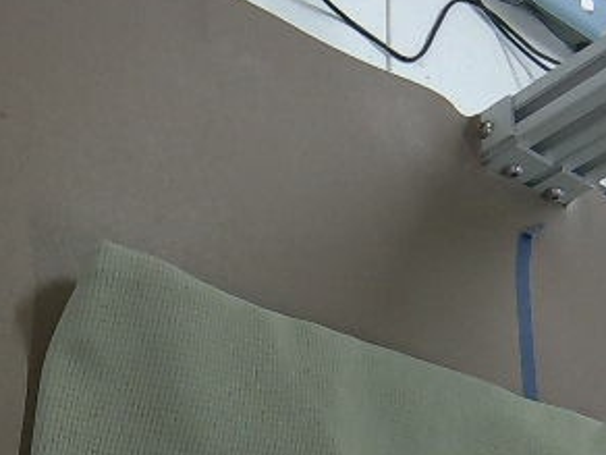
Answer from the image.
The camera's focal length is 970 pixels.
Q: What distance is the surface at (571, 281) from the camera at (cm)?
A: 53.0 centimetres.
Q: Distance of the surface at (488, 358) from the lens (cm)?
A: 46.3 centimetres.
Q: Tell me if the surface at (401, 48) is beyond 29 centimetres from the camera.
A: Yes.
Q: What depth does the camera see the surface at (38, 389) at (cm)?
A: 31.1 centimetres.
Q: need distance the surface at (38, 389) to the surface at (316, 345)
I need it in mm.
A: 121 millimetres.
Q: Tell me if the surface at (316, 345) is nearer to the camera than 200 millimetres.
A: No.
